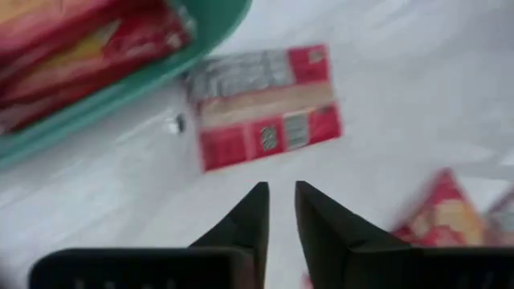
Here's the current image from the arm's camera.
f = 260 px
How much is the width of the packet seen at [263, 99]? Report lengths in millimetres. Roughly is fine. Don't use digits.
one hundred four millimetres
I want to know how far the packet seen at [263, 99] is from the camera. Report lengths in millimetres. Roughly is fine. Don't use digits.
two hundred fifty-six millimetres
